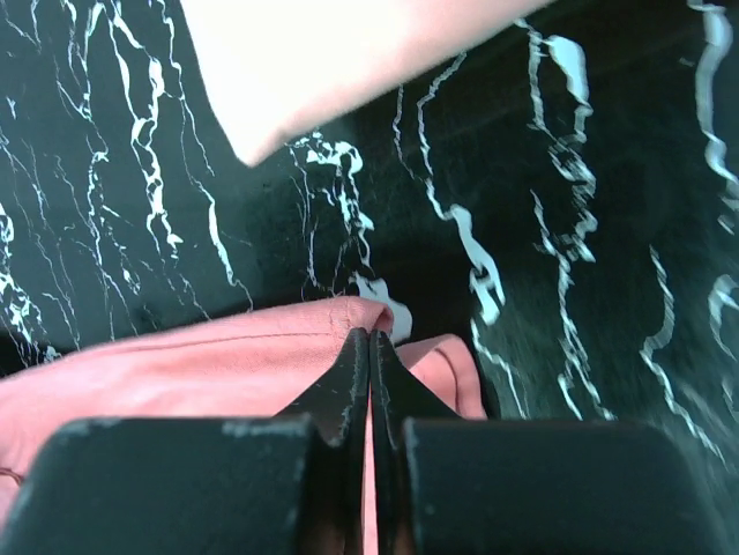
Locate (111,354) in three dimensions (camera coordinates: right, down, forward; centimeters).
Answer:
(-16.1, 4.4, 27.4)

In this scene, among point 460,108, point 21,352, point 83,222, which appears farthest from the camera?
point 21,352

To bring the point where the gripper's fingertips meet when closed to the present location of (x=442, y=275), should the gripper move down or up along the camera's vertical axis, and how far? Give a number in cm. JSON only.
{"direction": "up", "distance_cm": 2.2}

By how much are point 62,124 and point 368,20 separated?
28.1cm

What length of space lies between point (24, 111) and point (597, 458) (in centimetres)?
42.5

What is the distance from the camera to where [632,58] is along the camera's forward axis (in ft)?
0.520

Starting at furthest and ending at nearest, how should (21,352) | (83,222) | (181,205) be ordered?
(21,352) → (83,222) → (181,205)

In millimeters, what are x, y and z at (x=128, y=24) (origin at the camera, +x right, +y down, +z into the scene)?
(-146, -153, 266)

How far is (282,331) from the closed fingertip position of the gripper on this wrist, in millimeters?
73

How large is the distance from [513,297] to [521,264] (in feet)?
0.049

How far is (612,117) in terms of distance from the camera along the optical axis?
0.164 meters

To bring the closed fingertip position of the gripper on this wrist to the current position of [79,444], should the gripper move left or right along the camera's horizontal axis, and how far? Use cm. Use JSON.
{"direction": "left", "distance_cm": 2.0}

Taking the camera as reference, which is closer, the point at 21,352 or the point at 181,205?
the point at 181,205

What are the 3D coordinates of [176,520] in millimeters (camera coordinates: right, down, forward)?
(-13, 16, 30)

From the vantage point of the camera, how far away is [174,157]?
0.268 m

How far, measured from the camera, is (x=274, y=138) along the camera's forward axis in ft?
0.534

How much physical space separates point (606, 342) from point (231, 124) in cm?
16.7

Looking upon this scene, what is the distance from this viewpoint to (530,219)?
18.4cm

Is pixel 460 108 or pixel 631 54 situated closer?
pixel 631 54

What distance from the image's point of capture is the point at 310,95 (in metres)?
0.149

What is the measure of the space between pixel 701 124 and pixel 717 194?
0.081 feet

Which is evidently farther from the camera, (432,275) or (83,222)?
(83,222)

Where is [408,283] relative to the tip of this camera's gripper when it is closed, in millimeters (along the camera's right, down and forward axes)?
(18, -19, 64)

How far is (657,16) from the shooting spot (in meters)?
0.153

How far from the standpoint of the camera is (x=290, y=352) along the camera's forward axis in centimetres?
20.9

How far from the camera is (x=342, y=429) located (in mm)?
73

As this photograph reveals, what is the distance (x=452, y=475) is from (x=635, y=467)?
0.044 ft
